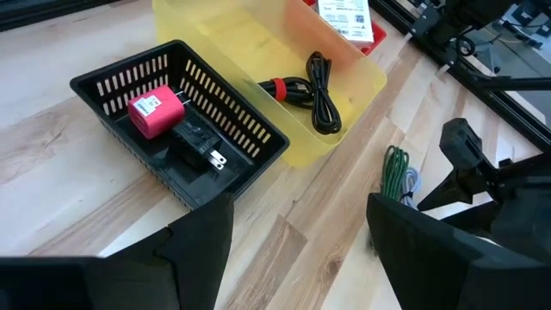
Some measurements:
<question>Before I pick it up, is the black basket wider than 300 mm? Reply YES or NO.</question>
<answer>NO</answer>
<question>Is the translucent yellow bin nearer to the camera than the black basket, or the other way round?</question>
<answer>the black basket</answer>
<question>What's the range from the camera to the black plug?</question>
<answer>255 mm</answer>
